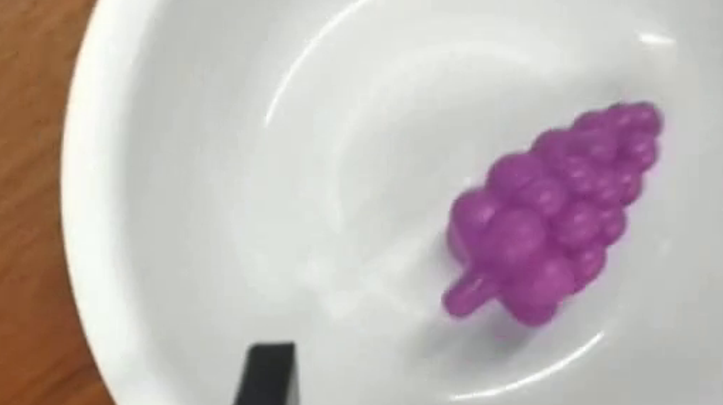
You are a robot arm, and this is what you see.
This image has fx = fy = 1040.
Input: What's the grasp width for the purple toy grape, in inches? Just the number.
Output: 1.6
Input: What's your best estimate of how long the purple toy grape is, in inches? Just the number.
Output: 3.2
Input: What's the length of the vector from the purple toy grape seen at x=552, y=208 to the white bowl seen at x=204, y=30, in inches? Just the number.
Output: 3.9
